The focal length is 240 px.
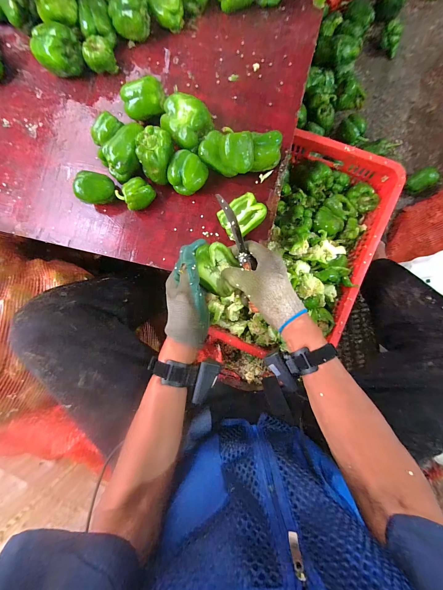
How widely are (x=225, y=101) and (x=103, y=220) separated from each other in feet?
1.190

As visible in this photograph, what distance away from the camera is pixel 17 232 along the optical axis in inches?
20.95

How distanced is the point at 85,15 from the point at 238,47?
31.6 cm

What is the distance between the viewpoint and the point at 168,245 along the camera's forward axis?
500mm

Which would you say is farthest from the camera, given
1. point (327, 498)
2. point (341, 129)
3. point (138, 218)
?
point (341, 129)

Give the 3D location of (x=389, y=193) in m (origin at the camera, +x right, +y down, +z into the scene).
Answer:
(0.381, -0.231, 0.549)

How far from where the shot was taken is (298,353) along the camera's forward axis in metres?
0.358

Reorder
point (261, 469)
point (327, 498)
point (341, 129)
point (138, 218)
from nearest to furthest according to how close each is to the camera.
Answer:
1. point (327, 498)
2. point (261, 469)
3. point (138, 218)
4. point (341, 129)

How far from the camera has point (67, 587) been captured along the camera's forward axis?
22.5cm

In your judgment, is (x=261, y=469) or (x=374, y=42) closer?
(x=261, y=469)

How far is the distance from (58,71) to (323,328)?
0.794 metres

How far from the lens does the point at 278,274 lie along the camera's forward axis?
0.373 meters

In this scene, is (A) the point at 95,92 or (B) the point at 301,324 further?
(A) the point at 95,92

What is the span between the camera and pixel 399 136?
81.2cm

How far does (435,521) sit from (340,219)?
0.514 metres

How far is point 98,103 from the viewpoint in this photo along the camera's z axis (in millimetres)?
542

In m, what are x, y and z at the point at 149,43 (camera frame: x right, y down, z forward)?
(-0.161, -0.560, 0.537)

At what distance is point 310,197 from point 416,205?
42.2cm

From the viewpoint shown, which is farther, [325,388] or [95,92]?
[95,92]

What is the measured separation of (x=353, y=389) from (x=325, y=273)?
284mm

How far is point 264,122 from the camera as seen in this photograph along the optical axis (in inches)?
19.78

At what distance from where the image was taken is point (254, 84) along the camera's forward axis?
509 millimetres

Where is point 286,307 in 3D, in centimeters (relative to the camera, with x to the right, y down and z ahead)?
(9.6, 1.8, 35.9)
